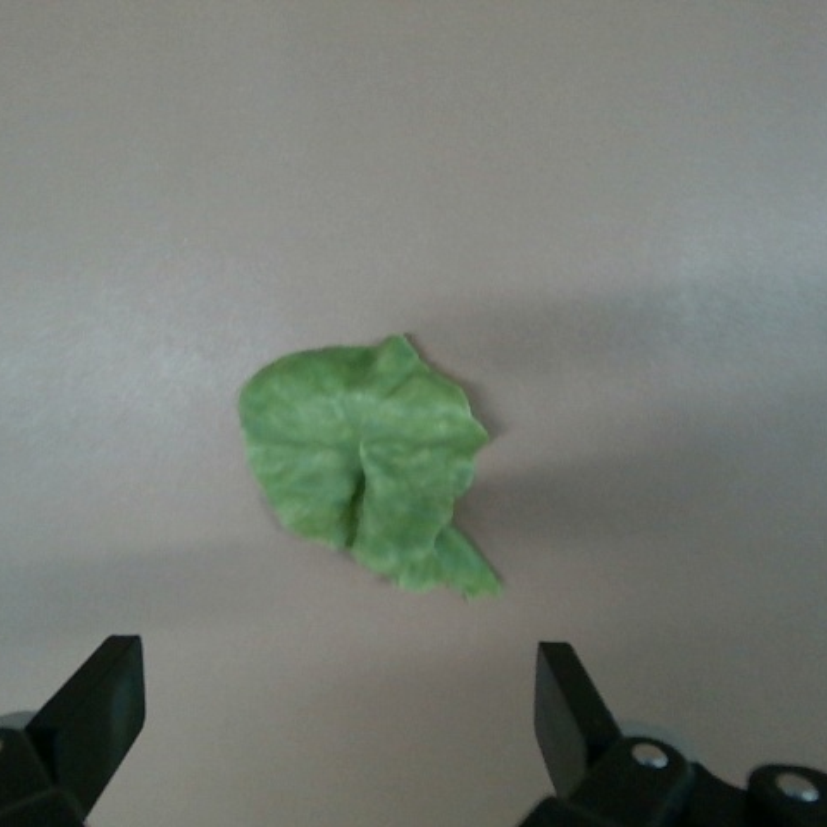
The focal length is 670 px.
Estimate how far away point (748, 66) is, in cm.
29.5
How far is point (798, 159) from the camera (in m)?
0.299
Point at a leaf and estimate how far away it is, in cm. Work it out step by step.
Position in the image: (364, 440)
Endpoints: (357, 346), (375, 571)
Size in pixels = √((375 − 357)² + (571 − 346)²) = 226 px
True size ≈ 10.3 cm
Distance from the camera = focal length × true size / size in pixels = 670 × 10.3 / 226 = 30.5 cm
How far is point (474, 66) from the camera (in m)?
0.295
